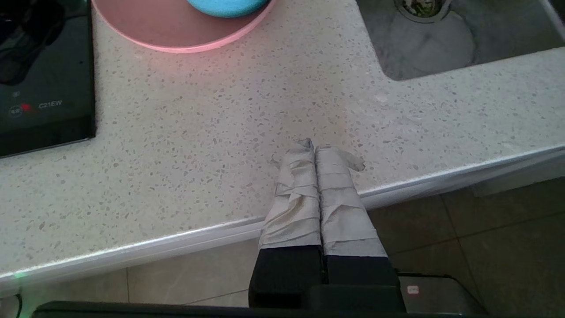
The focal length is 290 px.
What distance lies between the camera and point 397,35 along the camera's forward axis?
55.4cm

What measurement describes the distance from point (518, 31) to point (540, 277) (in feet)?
3.34

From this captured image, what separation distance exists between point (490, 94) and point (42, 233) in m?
0.44

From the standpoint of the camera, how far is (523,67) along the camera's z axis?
286 millimetres

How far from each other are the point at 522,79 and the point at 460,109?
0.238 feet

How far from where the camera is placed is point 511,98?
0.28m

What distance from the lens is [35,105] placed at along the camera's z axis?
281 millimetres

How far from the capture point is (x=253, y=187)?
0.863ft

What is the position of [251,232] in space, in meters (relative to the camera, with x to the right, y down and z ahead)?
(-0.036, 0.072, 0.298)

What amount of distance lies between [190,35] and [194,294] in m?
1.05

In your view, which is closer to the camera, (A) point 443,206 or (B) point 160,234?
(B) point 160,234

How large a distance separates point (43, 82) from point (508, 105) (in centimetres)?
46.2

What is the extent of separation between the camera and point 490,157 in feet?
0.87

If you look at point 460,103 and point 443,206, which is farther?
point 443,206

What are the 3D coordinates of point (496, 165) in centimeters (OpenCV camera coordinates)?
(19.6, 0.2, 26.8)

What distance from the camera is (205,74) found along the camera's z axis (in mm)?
292

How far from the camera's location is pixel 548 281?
109.0cm

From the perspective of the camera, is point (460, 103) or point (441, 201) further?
point (441, 201)

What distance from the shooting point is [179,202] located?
0.26 m

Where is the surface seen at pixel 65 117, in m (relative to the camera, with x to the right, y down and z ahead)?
(-0.217, -0.046, 0.277)

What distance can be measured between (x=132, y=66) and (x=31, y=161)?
0.438 feet
